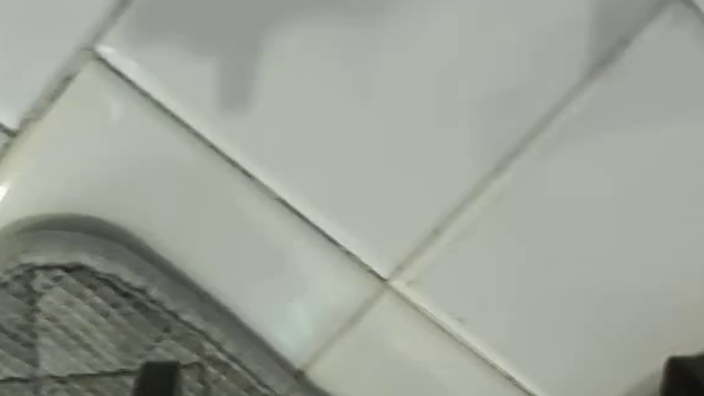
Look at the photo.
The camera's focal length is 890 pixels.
Input: What is the distance between the camera and the white-tiled bench located at <486, 116>? No need to be exact.
Output: ~0.26 meters
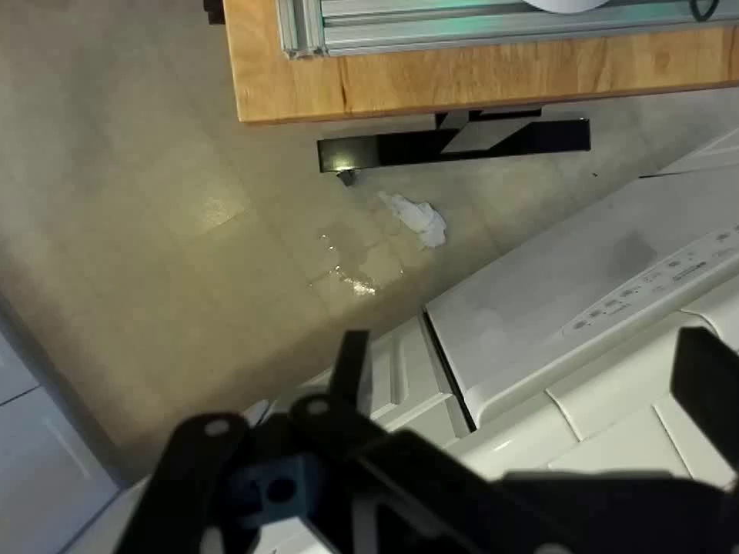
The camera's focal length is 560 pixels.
Input: What is the distance between the camera and the wooden robot table located at <463, 88>? No need to be exact.
Output: ~0.53 meters
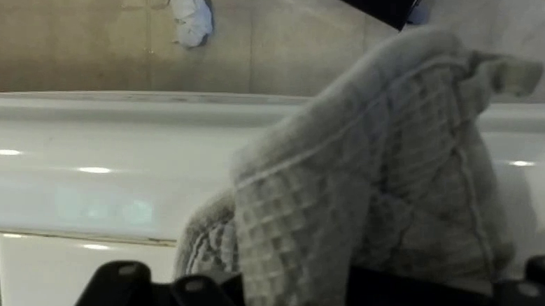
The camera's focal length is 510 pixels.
Input: What is the distance between the camera and the grey waffle-textured cloth located at <309, 216>? No need to be exact.
Output: ~0.12 meters
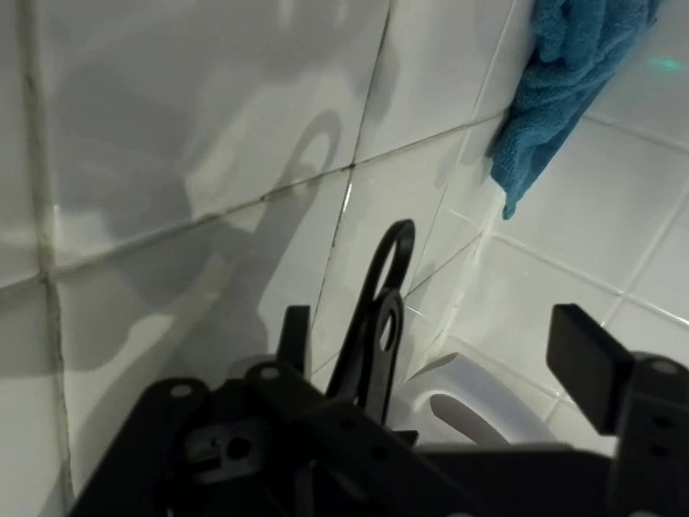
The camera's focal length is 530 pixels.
Input: What is the distance between the camera and the spot at <231, 276>? No need to be exact.
Output: ~0.16 meters
